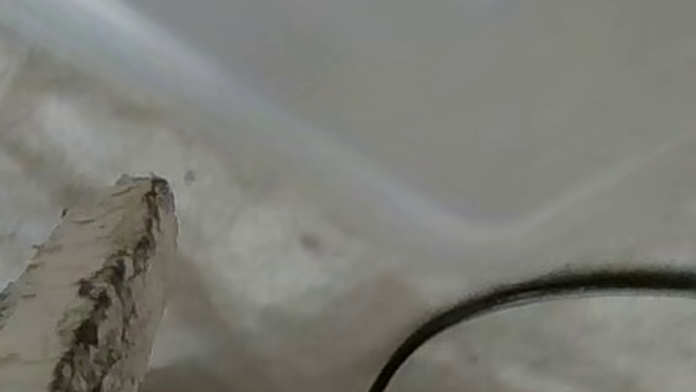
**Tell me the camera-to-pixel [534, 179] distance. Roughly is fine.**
About 249 millimeters

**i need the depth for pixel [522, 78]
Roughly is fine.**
About 219 millimeters

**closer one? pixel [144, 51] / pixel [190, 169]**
Pixel [144, 51]

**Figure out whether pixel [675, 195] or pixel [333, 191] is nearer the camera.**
Pixel [675, 195]

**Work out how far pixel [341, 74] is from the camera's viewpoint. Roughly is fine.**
About 235 millimeters

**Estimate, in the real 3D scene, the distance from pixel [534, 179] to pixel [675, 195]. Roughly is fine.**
About 40 millimeters

